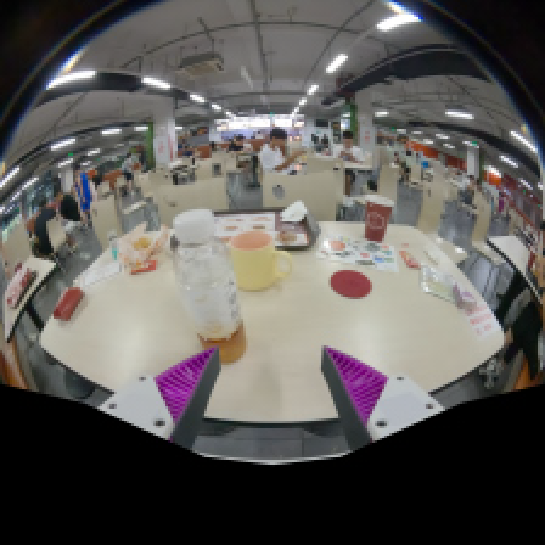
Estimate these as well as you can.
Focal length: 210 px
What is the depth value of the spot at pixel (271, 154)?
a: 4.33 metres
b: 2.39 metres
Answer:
b: 2.39 metres
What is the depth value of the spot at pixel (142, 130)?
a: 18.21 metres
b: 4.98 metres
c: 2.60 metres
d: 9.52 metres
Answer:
b: 4.98 metres
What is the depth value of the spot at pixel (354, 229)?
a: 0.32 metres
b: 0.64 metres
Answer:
b: 0.64 metres
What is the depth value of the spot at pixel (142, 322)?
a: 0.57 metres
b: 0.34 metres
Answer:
b: 0.34 metres
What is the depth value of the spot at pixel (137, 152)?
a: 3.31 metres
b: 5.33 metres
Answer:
b: 5.33 metres
